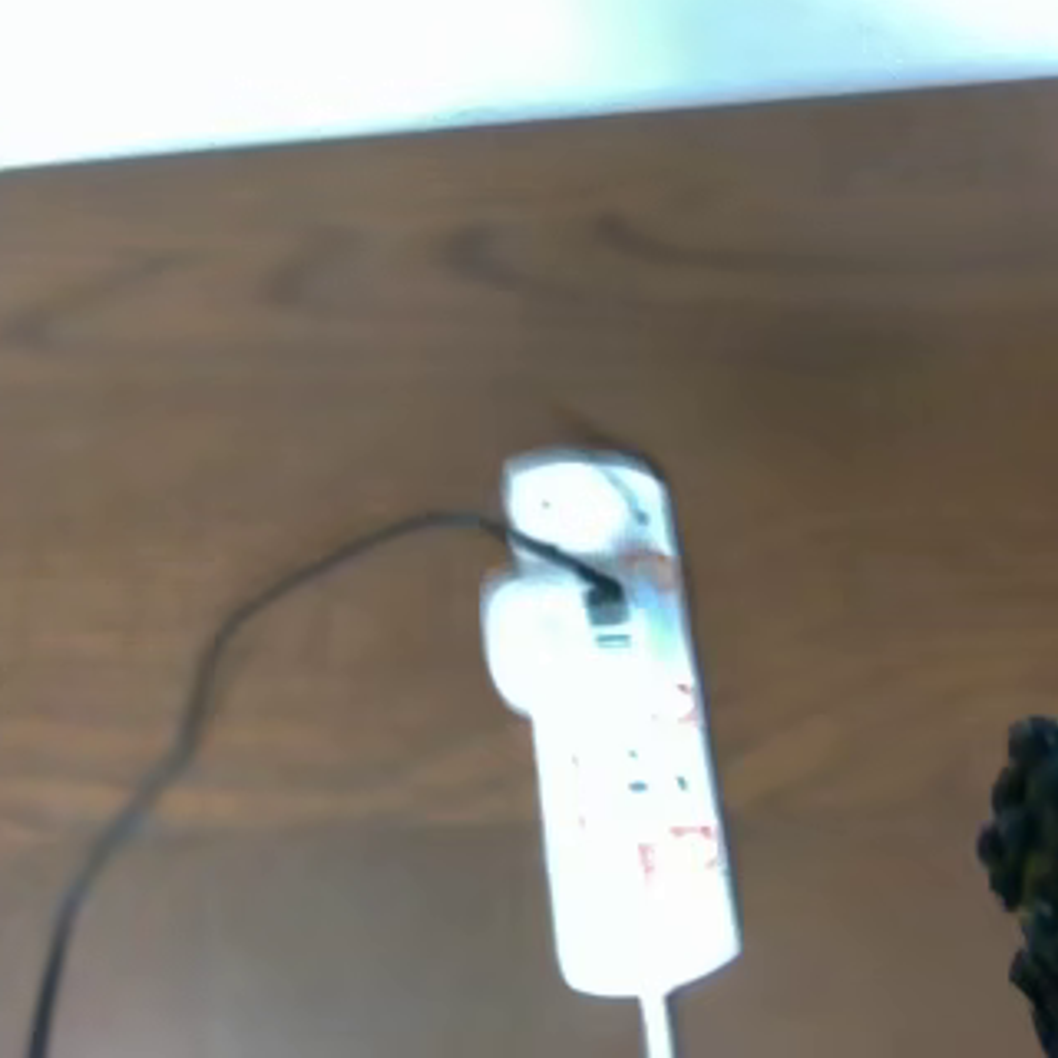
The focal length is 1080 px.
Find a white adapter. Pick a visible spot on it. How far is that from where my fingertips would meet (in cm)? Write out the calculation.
Where the fingertips would meet: pixel (413, 852), depth ≈ 9.5 cm
White adapter: pixel (593, 662), depth ≈ 40.2 cm
Ahead = object depth − fingertip depth = 40.2 − 9.5 = 30.7 cm
Right of the fingertips ≈ 6.7 cm
Down from the fingertips ≈ 4.2 cm
Straight-line distance = √(ahead² + right² + down²) = √(30.7² + 6.7² + 4.2²) = 31.7 cm
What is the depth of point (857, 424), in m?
0.493
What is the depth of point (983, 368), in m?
0.499
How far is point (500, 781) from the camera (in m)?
0.440
